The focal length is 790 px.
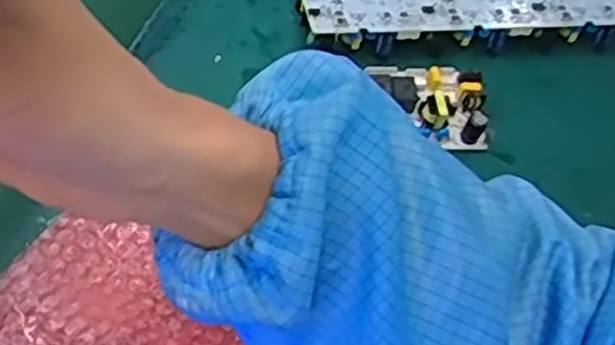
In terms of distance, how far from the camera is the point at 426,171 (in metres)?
0.316

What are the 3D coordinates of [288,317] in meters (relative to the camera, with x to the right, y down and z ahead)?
(-0.007, 0.049, 0.267)

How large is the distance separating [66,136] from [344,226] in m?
0.111

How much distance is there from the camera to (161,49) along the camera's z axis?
51.9 cm

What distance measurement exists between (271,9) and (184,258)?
1.025 feet

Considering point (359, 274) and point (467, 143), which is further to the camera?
point (467, 143)

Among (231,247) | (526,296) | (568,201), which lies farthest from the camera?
(568,201)

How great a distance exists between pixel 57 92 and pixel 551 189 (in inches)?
15.22

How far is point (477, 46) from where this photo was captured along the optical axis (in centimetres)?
56.2

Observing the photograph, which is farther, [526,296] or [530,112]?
[530,112]

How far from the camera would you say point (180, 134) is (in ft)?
0.786

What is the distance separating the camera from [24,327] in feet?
1.281

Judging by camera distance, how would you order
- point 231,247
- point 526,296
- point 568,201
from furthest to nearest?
point 568,201, point 526,296, point 231,247

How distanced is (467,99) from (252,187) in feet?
0.975

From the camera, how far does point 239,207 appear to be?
0.875 ft

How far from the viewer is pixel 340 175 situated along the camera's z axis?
0.922ft

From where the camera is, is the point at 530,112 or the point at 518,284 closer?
the point at 518,284

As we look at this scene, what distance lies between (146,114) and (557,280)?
0.203m

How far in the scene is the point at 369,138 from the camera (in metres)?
0.280

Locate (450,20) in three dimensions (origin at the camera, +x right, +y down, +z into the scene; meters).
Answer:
(0.097, -0.105, 0.546)

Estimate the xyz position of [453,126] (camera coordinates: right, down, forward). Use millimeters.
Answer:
(95, -30, 523)

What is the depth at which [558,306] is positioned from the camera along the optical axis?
0.345m
